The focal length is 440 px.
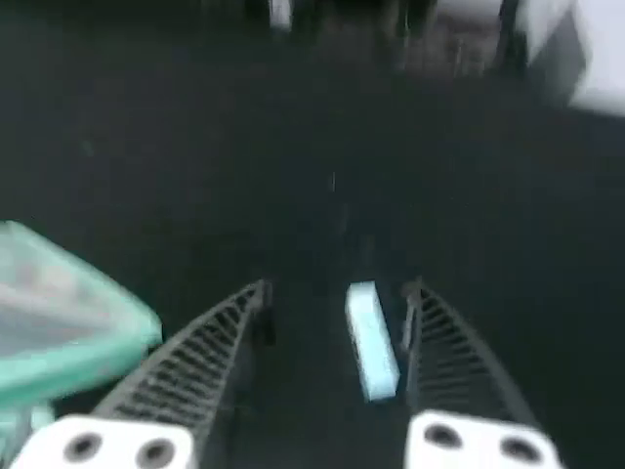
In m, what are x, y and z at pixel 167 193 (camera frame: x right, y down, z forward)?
(-0.098, -0.024, 0.311)

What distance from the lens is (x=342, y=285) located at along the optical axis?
285 millimetres

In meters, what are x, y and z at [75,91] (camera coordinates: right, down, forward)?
(-0.183, -0.108, 0.353)

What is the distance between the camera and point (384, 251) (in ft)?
0.977

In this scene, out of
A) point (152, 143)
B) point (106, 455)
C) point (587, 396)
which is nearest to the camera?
point (106, 455)

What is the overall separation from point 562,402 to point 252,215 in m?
0.221

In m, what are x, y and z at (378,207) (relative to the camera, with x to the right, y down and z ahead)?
(0.051, -0.014, 0.314)

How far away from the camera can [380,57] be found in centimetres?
38.5

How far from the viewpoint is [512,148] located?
343mm

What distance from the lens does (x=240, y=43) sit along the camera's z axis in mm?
385

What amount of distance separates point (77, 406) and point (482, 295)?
24.9 centimetres

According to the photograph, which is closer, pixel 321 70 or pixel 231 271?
pixel 231 271

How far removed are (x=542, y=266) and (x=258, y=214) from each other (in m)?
0.194

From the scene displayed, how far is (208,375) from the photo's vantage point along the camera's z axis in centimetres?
9.4

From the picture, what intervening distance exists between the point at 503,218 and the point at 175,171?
0.236 meters

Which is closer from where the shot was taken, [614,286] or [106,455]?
[106,455]

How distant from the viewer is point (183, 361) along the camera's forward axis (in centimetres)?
9.6

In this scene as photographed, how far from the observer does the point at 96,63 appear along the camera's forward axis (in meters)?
0.368

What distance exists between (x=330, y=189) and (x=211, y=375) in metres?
0.236

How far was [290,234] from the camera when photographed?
0.300 m

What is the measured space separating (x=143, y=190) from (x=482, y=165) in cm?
24.9

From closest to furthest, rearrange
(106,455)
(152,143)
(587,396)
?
(106,455), (587,396), (152,143)

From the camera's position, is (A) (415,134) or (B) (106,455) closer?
(B) (106,455)
